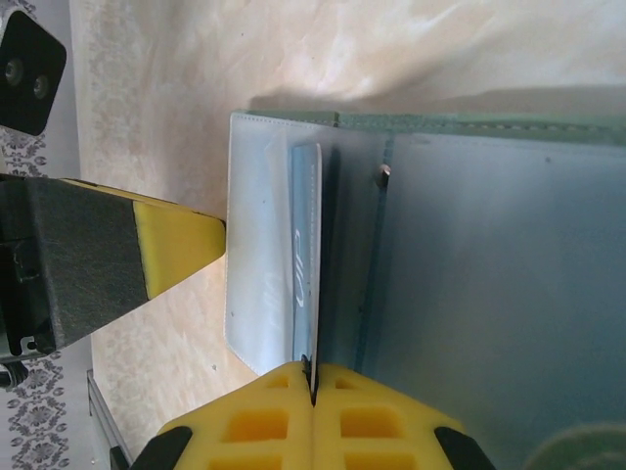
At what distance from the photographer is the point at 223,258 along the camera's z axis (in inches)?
7.46

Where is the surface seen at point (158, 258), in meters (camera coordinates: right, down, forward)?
(-0.056, 0.007, 0.139)

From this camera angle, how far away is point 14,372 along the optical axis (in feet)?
0.57

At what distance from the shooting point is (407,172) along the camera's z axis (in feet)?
0.31

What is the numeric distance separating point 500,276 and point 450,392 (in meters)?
0.03

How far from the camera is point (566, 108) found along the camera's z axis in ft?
0.23

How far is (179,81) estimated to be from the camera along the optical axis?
0.22 metres

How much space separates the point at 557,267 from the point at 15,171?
677 millimetres

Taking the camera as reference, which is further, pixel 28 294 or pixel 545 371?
pixel 28 294

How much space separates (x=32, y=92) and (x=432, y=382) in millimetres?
187

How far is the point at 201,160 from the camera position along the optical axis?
20.1 centimetres

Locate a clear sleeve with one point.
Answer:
(256, 245)

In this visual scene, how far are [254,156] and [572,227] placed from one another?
10.3 centimetres

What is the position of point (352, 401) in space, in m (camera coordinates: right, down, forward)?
(0.007, 0.030, 0.071)

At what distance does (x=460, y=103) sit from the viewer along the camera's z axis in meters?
0.09

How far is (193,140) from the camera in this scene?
0.685 ft

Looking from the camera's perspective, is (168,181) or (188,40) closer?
(188,40)

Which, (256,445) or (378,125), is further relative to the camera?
(378,125)
